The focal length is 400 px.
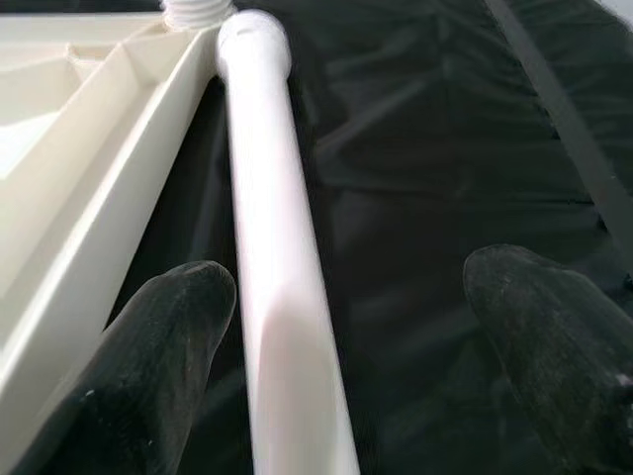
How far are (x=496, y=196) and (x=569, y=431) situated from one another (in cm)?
19.2

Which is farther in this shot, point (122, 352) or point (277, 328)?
point (277, 328)

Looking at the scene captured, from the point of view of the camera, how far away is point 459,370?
0.522 ft

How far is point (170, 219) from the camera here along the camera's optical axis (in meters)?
0.211

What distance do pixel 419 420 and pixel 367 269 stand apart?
73mm

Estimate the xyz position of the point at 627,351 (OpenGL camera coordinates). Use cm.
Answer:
(4.6, -1.7, -5.8)

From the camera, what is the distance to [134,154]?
18.1 centimetres

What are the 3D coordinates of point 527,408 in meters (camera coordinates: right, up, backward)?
(0.040, -0.033, -0.075)

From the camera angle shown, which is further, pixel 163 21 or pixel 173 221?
pixel 163 21

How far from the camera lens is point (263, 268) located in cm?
15.7

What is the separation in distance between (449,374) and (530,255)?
3.62 inches

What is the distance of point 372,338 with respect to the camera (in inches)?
6.65

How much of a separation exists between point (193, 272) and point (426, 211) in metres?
0.169

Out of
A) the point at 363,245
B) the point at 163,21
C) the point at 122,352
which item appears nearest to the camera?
the point at 122,352

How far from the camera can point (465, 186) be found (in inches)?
9.51

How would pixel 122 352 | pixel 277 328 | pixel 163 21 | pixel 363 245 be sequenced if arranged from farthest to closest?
pixel 163 21 > pixel 363 245 > pixel 277 328 > pixel 122 352

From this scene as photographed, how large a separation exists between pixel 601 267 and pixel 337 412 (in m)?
0.156

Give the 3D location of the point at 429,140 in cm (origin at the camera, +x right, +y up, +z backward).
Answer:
(7.6, 6.2, -26.6)

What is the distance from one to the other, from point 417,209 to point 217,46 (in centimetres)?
17.7

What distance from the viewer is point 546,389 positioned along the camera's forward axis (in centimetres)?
6.9

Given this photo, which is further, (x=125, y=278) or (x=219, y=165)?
(x=219, y=165)

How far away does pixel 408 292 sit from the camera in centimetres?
18.6

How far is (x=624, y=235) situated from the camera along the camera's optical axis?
210mm
